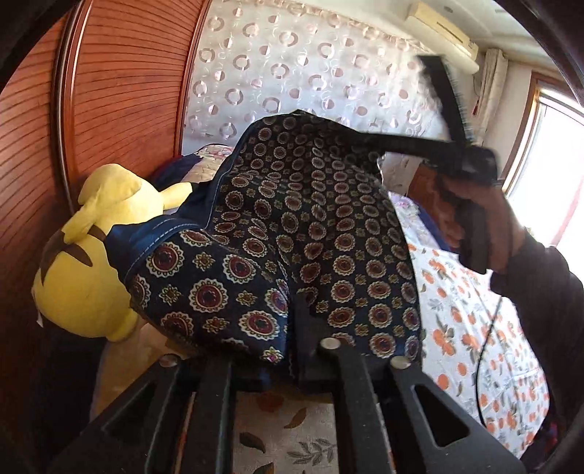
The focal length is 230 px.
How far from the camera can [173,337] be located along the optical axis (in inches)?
3.01

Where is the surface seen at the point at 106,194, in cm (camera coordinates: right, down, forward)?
(-33.4, -9.3, 31.2)

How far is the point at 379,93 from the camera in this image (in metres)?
1.495

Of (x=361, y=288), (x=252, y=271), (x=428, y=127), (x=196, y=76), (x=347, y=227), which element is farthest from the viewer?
(x=428, y=127)

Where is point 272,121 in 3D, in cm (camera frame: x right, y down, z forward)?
(-1.6, -14.5, 23.7)

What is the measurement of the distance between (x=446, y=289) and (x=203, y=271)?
1.138 ft

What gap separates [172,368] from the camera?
0.061 m

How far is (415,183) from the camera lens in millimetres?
1958

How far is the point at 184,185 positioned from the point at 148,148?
1.175 feet

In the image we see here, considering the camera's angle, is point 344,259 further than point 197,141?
No

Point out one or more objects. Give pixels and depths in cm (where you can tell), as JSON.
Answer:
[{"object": "patterned garment", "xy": [310, 226], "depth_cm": 16.7}, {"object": "orange-flowered sheet", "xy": [474, 346]}, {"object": "yellow plush toy", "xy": [102, 255], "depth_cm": 28.4}]

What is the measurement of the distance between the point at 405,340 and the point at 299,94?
194.5cm

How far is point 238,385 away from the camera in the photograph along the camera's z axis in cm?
6.6

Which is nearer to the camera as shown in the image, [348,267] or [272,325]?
[272,325]

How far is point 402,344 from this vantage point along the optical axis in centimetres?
10.9

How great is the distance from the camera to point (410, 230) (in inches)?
41.16

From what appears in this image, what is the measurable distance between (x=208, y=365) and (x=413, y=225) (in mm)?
1287

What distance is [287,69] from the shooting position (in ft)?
4.630
